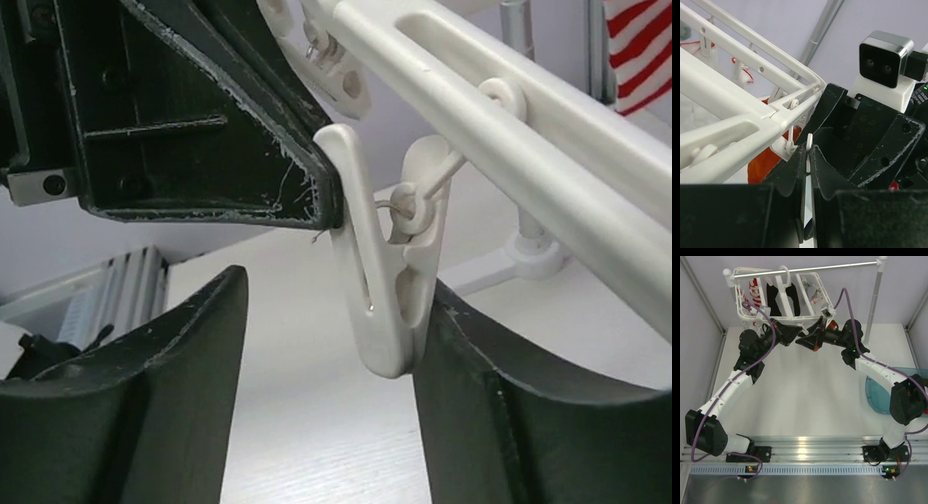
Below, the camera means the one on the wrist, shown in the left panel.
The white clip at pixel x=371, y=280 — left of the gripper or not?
nope

